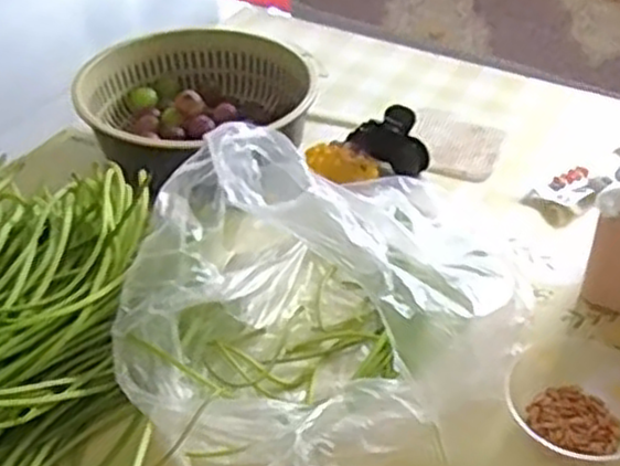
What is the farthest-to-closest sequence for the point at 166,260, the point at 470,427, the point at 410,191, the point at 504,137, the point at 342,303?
1. the point at 504,137
2. the point at 410,191
3. the point at 342,303
4. the point at 166,260
5. the point at 470,427

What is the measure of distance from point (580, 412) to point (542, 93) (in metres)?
0.517

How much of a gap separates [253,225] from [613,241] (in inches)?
11.87

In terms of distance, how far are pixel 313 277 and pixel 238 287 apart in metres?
0.109

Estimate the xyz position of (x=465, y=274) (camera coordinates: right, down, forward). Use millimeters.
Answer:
(116, 31, 593)

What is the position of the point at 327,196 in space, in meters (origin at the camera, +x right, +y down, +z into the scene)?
(0.013, -0.026, 0.578)

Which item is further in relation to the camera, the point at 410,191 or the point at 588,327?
the point at 410,191

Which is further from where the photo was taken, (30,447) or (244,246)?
(244,246)

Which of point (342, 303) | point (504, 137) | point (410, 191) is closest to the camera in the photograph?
point (342, 303)

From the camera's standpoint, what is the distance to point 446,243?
69.4 centimetres

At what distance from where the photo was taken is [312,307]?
0.664 meters

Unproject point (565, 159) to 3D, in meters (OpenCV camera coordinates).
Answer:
(0.283, -0.082, 0.875)

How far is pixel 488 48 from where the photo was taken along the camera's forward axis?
1.389 metres

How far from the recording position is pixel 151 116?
0.852 meters

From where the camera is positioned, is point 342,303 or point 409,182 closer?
point 342,303

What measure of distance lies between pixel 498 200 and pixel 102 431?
432mm

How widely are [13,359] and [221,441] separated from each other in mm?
146

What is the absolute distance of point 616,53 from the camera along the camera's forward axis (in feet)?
4.247

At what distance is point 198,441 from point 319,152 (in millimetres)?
362

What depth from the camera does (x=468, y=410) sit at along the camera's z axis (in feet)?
1.813

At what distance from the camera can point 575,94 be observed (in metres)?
0.973

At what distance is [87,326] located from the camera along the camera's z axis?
1.912ft

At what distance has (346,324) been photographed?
2.133 feet
